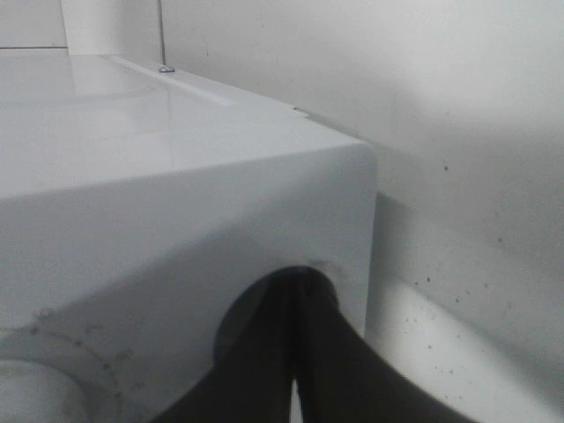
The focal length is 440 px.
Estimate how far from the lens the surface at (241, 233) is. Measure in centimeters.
Roughly 9.4cm.

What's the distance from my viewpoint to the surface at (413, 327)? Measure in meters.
Roughly 0.130m.

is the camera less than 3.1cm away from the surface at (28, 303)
No.

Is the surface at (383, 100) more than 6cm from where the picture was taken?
Yes.

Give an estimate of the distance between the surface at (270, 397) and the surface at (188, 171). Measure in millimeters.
Roughly 44mm.

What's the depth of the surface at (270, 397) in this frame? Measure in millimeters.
Roughly 64mm.

